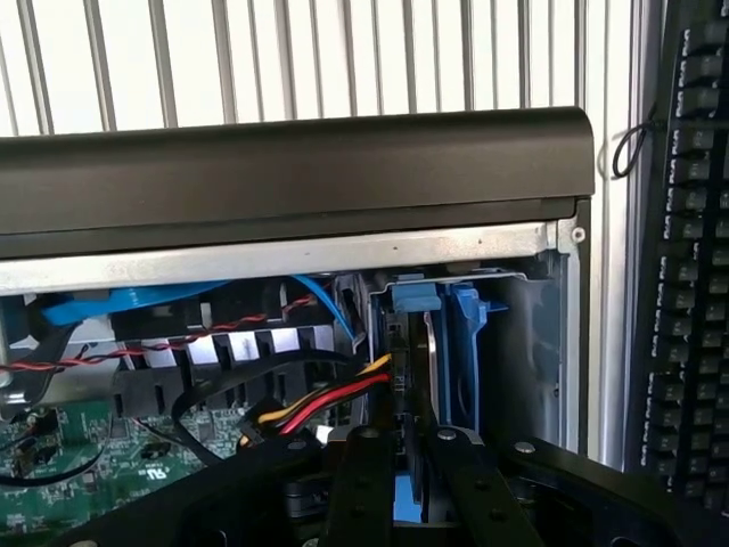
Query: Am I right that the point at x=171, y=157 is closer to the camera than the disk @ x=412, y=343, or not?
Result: Yes
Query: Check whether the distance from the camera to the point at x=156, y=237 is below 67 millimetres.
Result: No
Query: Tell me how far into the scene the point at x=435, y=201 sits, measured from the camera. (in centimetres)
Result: Depth: 14.3 centimetres.
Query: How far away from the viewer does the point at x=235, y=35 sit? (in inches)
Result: Its depth is about 11.7 inches.
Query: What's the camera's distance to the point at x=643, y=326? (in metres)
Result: The depth is 0.330 metres.
